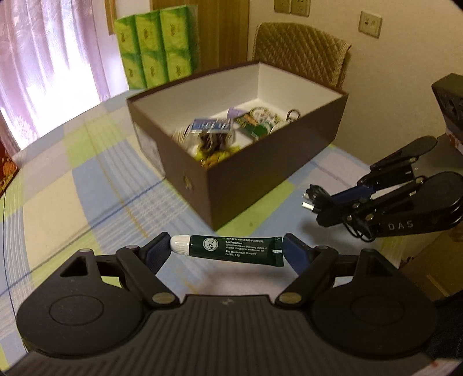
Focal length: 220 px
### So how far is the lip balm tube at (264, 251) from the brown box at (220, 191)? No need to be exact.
Looks like 11 centimeters.

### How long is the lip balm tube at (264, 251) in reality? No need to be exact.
About 8 centimeters.

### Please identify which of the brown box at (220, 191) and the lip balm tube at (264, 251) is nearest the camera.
It's the lip balm tube.

